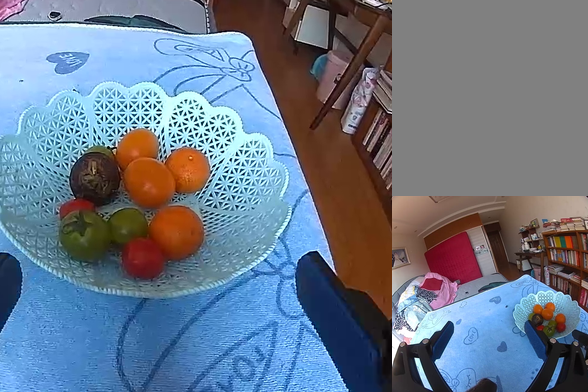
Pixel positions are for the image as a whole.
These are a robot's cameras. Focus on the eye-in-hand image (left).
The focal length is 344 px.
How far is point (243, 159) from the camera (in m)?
0.288
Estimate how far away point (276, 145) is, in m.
0.366
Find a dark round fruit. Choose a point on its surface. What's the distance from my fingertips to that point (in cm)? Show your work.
Where the fingertips would meet: pixel (158, 255), depth: about 12.9 cm
Dark round fruit: pixel (94, 177), depth: about 25.1 cm
Ahead = object depth - fingertip depth = 25.1 - 12.9 = 12.2 cm
Right of the fingertips: about -4.6 cm
Down from the fingertips: about -2.5 cm
Total distance = sqrt(ahead^2 + right^2 + down^2) = sqrt(12.2^2 + (-4.6)^2 + (-2.5)^2) = 13.3 cm
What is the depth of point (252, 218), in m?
0.245
